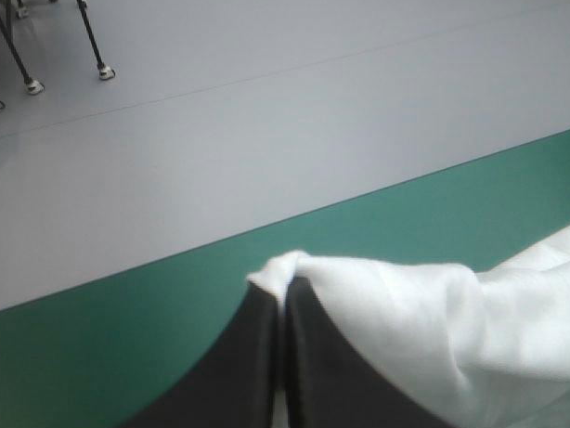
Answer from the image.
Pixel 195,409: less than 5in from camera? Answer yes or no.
Yes

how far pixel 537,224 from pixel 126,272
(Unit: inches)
Roughly 22.3in

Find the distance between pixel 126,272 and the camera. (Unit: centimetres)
Roughly 61.7cm

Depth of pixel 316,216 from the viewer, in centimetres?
Roughly 67.3cm

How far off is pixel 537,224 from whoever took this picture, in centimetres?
Roughly 65.2cm

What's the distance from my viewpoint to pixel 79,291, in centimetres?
Roughly 60.0cm

